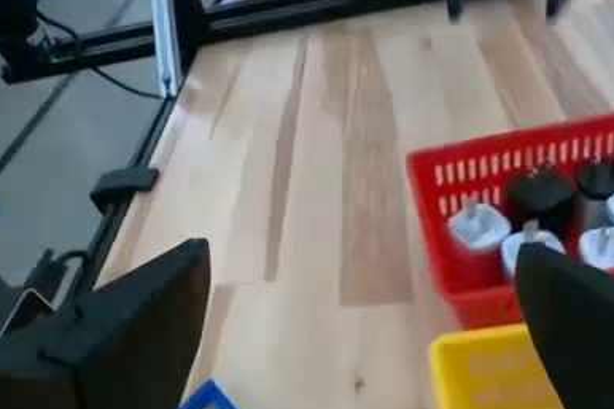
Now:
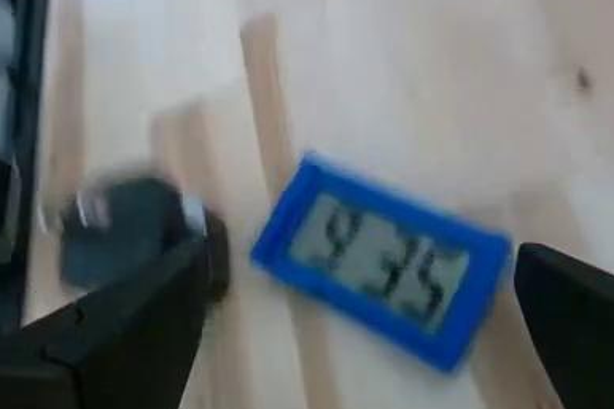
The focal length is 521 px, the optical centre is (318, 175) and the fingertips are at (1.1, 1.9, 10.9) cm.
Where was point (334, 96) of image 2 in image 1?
[245, 347]
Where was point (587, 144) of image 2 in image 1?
out of view
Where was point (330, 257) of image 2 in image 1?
out of view
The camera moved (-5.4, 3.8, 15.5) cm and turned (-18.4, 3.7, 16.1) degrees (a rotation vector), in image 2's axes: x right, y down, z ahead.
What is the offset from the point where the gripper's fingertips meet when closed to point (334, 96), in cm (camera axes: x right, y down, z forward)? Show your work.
Match in image 1: (245, 347)
Lens distortion: small
Without the rotation = (245, 347) rotated by (18.4, -3.7, -16.1) degrees = (241, 194)
Parallax in y = 194 − 96 = 98 px
Pixels from centre = 194 − 175 = 19 px
Depth = (focal length × move down − pixels from centre × move ahead) ÷ parallax = (521 × 3.8 − 19 × 15.5) ÷ 98 = (1979.8 − 294.5) ÷ 98 = 1685.3 ÷ 98 = 17.2 cm
Right of the camera = (x − centre x) × depth ÷ focal length = (334 − 318) × 17.2 ÷ 521 = 0.5 cm
Down from the camera = (y − centre y) × depth ÷ focal length = (96 − 175) × 17.2 ÷ 521 = -2.6 cm
From the fingertips = (right, down, depth) − fingertips = (0.5, -2.6, 17.2) − (1.1, 1.9, 10.9) = (-0.6, -4.5, 6.3) cm
Would the fingertips close on that exact spot? no
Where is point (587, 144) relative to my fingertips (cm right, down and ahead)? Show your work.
Match in image 1: out of view, so can't triangulate
Depth by eye ≈ 14.0 cm
Right of the camera = (x − centre x) × depth ÷ focal length = (587 − 318) × 14.0 ÷ 521 = 7.2 cm
Down from the camera = (y − centre y) × depth ÷ focal length = (144 − 175) × 14.0 ÷ 521 = -0.8 cm
From the fingertips = (right, down, depth) − fingertips = (7.2, -0.8, 14.0) − (1.1, 1.9, 10.9) = (6.1, -2.7, 3.1) cm
Would the fingertips close on that exact spot? no
